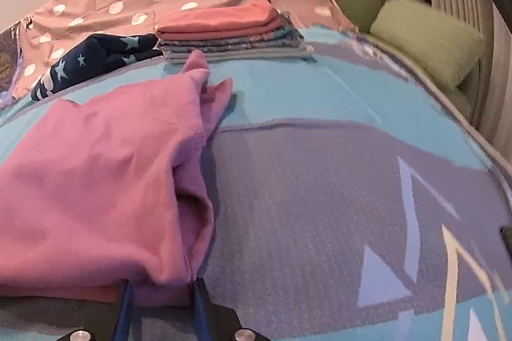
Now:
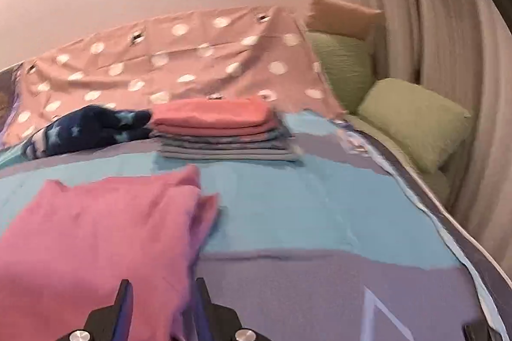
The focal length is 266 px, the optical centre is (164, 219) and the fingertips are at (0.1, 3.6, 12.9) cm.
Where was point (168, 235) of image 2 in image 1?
[182, 114]
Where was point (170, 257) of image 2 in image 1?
[186, 131]
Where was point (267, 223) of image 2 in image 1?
[284, 100]
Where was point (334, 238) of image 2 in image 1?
[356, 113]
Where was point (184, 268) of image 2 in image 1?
[200, 138]
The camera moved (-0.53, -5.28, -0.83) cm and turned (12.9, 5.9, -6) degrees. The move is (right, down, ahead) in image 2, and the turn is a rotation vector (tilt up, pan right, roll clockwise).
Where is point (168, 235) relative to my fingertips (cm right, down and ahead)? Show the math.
Match in image 1: (182, 114)
Lens distortion: too large to triangulate
Depth by eye ≈ 21.5 cm
Right of the camera = (x − centre x) × depth ÷ focal length = (168 − 164) × 21.5 ÷ 266 = 0.3 cm
Down from the camera = (y − centre y) × depth ÷ focal length = (235 − 219) × 21.5 ÷ 266 = 1.3 cm
Offset = (right, down, depth) − fingertips = (0.3, 1.3, 21.5) − (0.1, 3.6, 12.9) = (0.2, -2.3, 8.6) cm
Is that point where the fingertips would close? no
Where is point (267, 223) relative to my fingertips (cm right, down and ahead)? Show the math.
Match in image 1: (284, 100)
Lens distortion: too large to triangulate
Depth by eye ≈ 25.5 cm
Right of the camera ≈ 10.5 cm
Down from the camera ≈ 0.4 cm
Offset = (right, down, depth) − fingertips = (10.5, 0.4, 25.5) − (0.1, 3.6, 12.9) = (10.4, -3.2, 12.6) cm
Is that point where the fingertips would close? no
